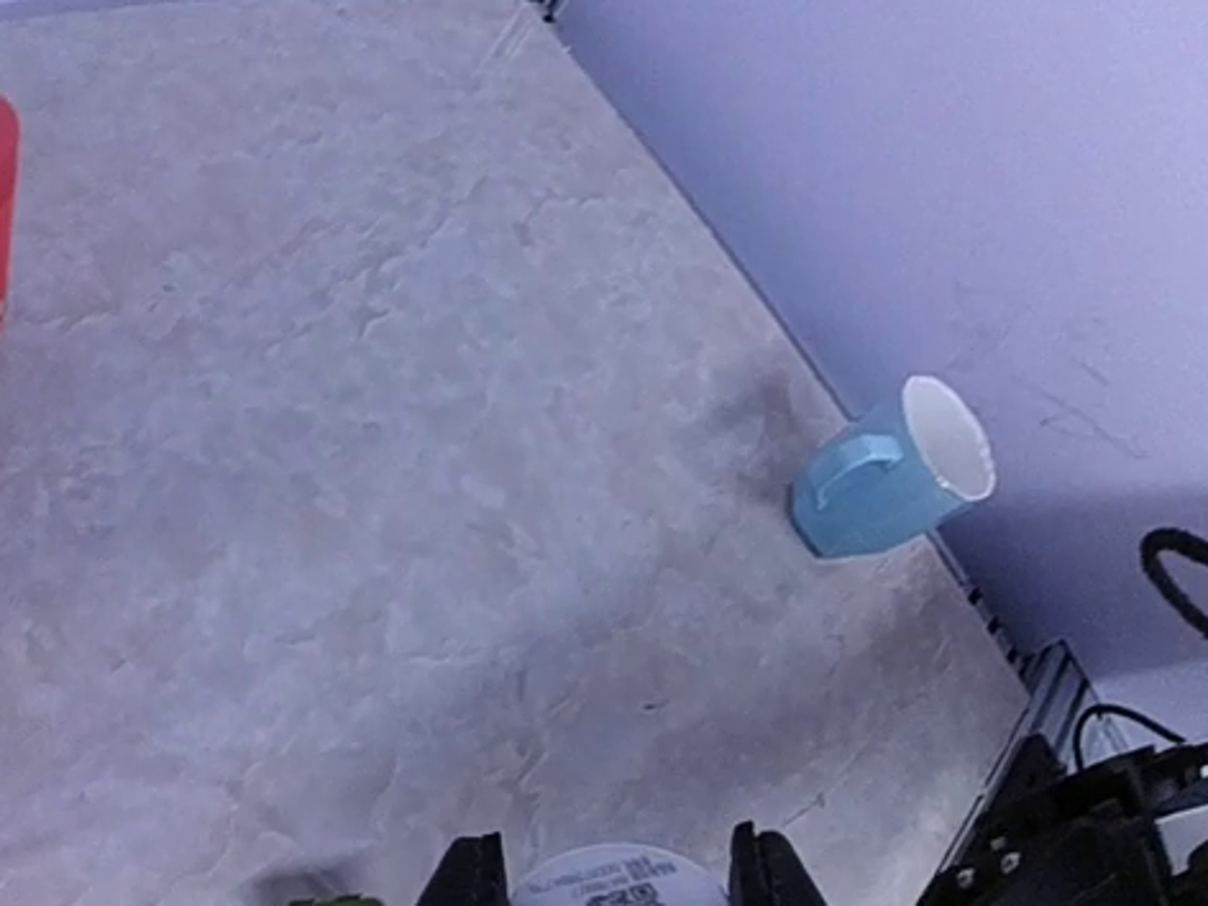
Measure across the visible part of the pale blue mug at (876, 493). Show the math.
Actual span ≈ 13.0 cm
Opposite edges: (808, 546), (974, 417)
Span in the image = sqrt((974 - 808)^2 + (546 - 417)^2) = 210 px
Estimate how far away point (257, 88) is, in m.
0.49
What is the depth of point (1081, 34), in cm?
52.4
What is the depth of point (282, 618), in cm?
35.0
